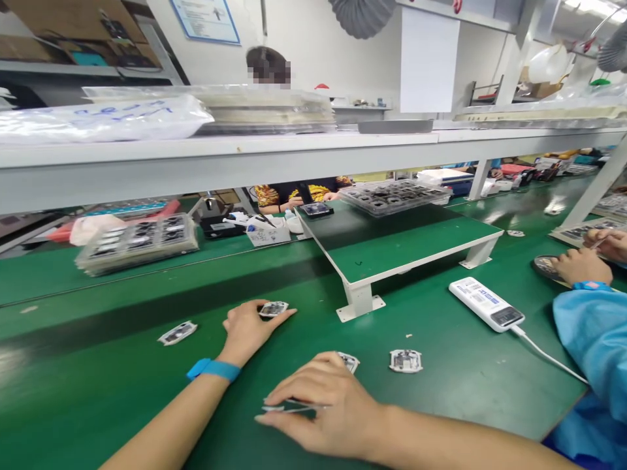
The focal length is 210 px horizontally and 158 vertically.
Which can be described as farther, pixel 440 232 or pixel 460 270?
pixel 460 270

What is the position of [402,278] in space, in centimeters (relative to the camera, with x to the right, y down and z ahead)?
(20.6, 14.2, 46.2)

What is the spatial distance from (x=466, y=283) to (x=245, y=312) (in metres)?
0.457

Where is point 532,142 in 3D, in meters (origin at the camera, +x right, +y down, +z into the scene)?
(0.402, -0.239, 0.284)

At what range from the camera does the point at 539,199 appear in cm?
113.2

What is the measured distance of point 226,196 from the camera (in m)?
3.254

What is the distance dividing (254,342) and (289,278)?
22.1 centimetres

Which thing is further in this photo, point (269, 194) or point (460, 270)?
point (269, 194)

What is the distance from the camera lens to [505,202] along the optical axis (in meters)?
0.999

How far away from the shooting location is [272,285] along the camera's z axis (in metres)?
0.589

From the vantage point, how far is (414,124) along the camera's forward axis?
0.892 ft

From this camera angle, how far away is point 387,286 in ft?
1.506

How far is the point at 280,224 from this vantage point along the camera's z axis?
0.733 meters

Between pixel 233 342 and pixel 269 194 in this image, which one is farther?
pixel 269 194

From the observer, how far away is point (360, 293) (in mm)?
366

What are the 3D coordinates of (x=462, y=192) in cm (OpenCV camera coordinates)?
(76.6, -30.4, 92.3)

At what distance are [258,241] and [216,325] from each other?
343 millimetres

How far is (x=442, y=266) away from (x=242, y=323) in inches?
17.97

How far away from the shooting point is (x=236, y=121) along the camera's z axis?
36.2 centimetres

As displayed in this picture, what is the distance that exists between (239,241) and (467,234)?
0.752 m

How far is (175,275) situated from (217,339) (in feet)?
1.099
